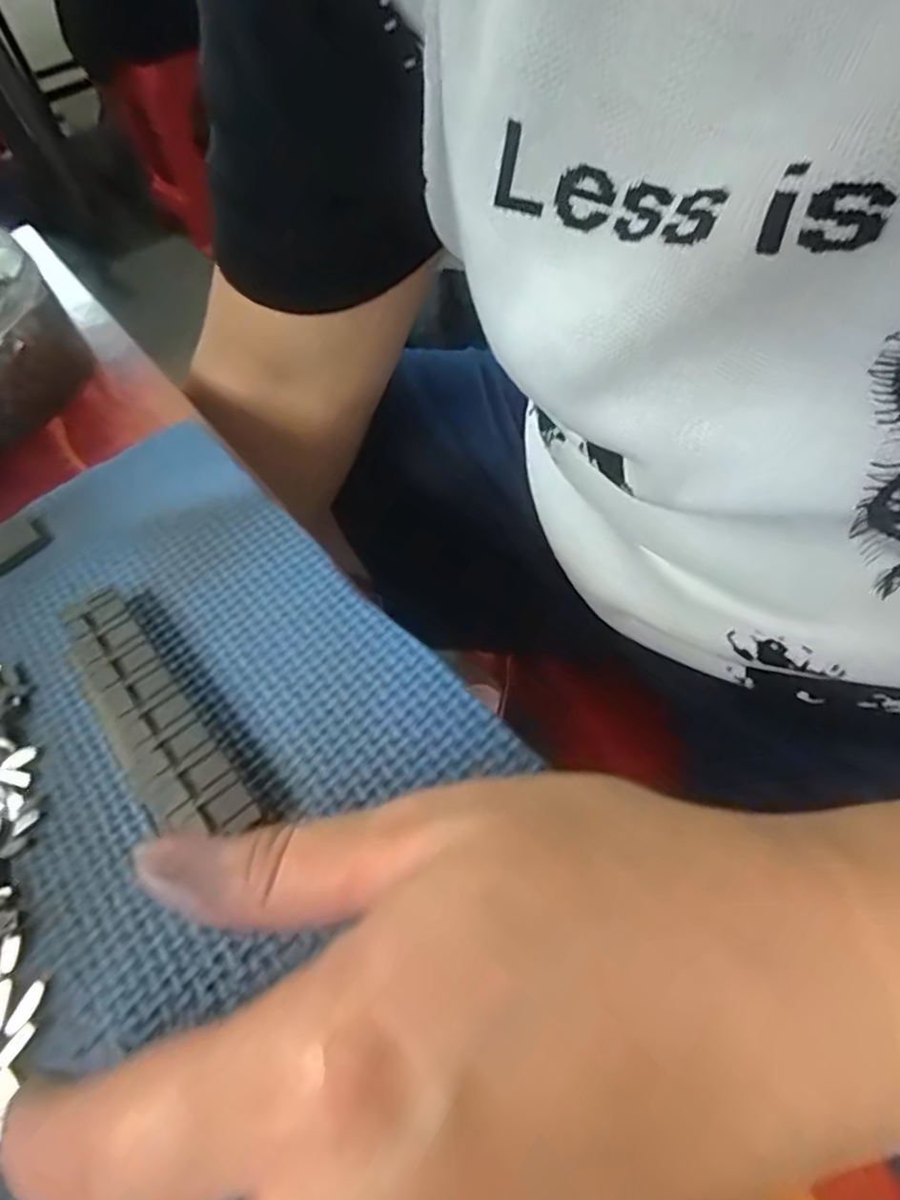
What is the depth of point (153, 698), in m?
0.168
